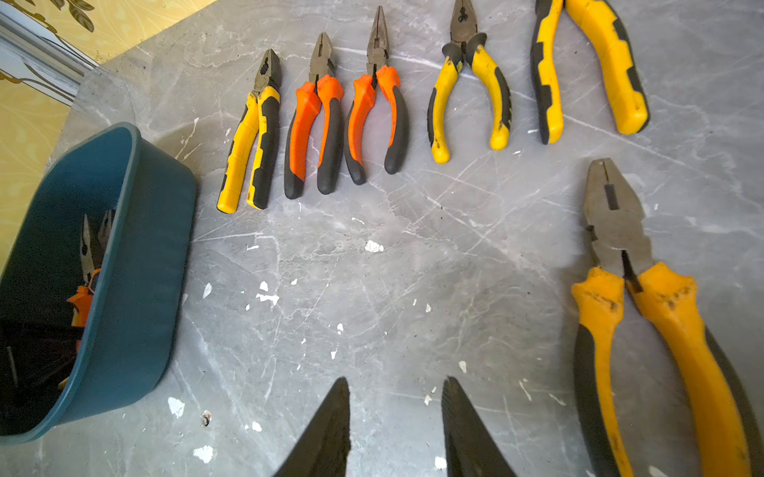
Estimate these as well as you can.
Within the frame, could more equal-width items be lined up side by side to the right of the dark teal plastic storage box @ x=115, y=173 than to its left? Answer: Yes
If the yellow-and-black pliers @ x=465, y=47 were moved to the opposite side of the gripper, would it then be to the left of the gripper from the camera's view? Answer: Yes
